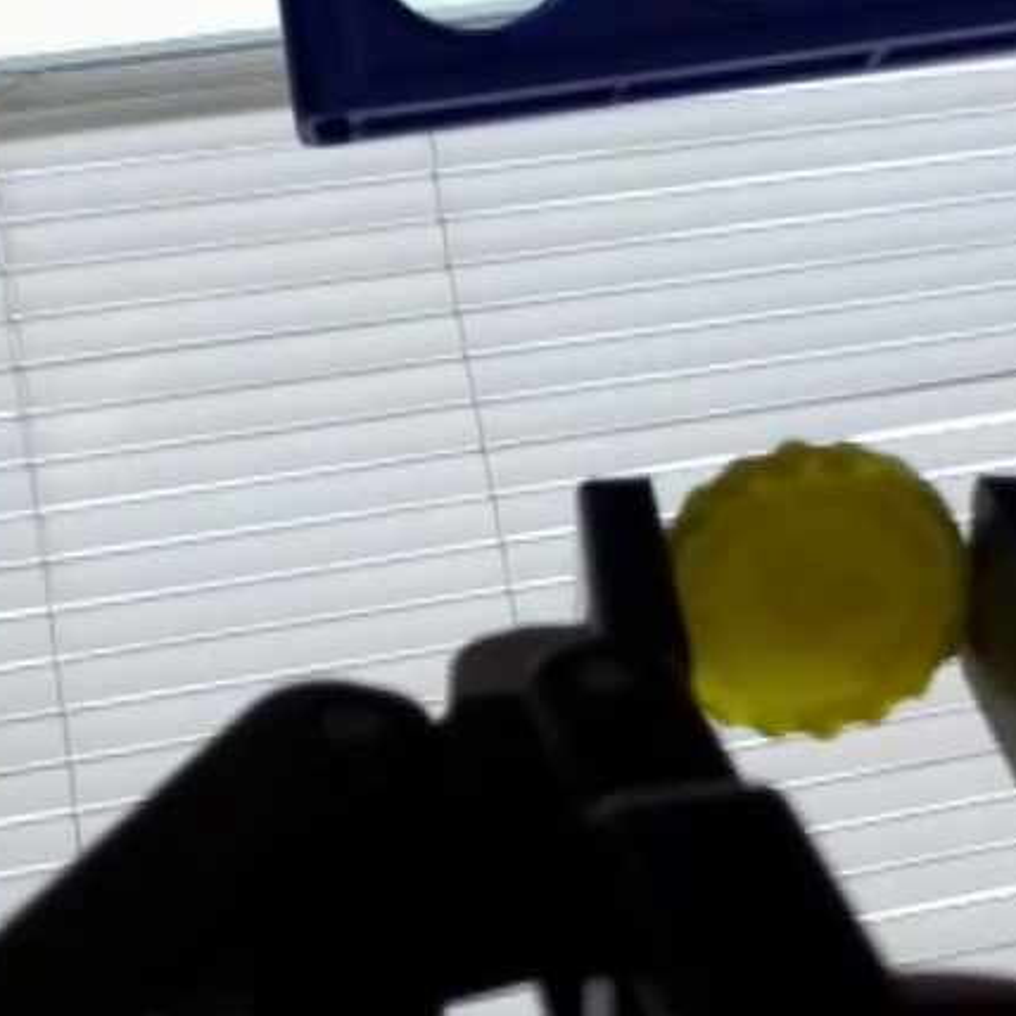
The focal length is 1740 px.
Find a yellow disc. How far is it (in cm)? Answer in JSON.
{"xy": [813, 540], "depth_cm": 16.7}
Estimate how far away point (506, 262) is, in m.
0.765
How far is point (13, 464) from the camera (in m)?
0.727
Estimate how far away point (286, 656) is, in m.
0.733
